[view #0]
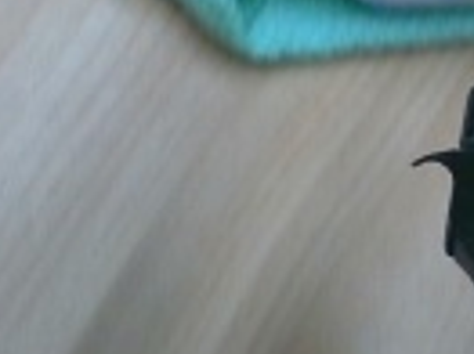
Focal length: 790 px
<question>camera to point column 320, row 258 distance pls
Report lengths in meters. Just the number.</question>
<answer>0.139</answer>
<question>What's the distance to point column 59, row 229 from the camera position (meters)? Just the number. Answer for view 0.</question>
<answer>0.138</answer>
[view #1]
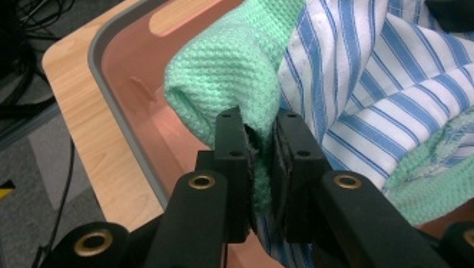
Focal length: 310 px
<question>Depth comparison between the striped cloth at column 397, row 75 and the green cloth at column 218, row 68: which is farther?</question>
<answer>striped cloth</answer>
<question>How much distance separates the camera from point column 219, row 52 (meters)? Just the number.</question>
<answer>0.103</answer>
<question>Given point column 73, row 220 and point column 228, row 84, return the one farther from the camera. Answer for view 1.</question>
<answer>point column 73, row 220</answer>
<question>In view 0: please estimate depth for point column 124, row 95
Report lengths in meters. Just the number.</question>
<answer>0.150</answer>
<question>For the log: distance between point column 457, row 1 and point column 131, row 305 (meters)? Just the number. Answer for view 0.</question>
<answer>0.087</answer>
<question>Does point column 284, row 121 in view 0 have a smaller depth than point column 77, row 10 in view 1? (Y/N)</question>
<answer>Y.</answer>
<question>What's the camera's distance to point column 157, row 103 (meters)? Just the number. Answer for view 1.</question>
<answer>0.305</answer>
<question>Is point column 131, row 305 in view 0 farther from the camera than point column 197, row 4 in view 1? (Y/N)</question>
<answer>N.</answer>
